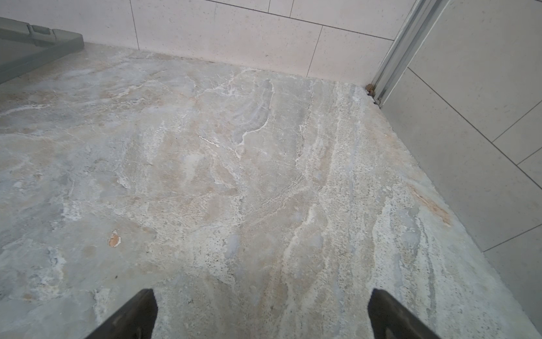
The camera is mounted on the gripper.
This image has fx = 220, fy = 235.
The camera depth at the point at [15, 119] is 21 cm.
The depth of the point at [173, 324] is 13 cm.
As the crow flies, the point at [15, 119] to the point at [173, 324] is 25 cm.
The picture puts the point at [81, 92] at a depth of 25 cm.
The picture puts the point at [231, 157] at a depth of 24 cm.
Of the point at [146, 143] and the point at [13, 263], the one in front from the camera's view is the point at [13, 263].
